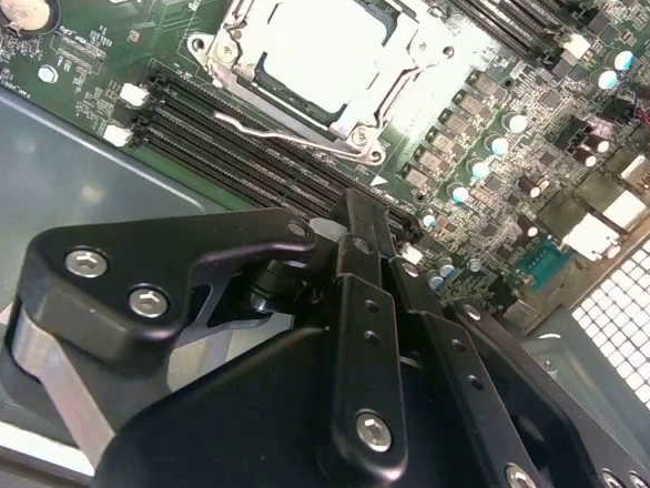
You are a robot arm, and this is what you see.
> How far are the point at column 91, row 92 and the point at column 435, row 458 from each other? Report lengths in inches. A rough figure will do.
8 inches
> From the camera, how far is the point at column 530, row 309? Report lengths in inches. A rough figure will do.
9 inches
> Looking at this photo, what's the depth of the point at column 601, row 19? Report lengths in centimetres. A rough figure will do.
17 centimetres
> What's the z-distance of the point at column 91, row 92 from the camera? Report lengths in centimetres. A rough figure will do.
20 centimetres
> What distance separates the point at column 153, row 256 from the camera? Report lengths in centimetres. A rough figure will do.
8 centimetres
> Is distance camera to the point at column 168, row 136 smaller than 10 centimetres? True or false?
False
